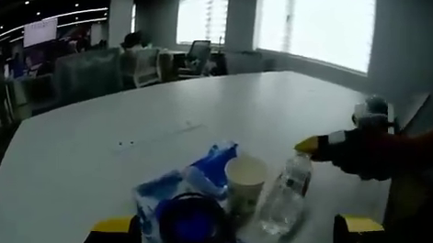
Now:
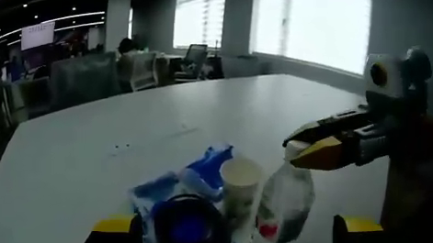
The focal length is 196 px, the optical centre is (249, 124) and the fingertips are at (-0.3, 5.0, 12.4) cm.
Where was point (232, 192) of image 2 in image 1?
[237, 190]
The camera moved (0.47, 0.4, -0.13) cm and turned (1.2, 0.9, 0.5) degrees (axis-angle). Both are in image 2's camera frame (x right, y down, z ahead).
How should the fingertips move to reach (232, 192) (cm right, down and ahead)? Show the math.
Same point in image 1: (237, 190)
Lens distortion: small
Without the rotation = (237, 190) rotated by (-1.2, -0.9, -0.5) degrees = (234, 195)
Disparity in y = 195 - 192 = 3 px, too small to triangulate
Estimated depth ~ 29.0 cm
Right of the camera ~ -2.6 cm
Down from the camera ~ 10.6 cm
From the fingertips = (right, down, depth) - fingertips = (-2.6, 10.6, 29.0) - (-0.3, 5.0, 12.4) = (-2.3, 5.6, 16.6) cm
Between the fingers? no
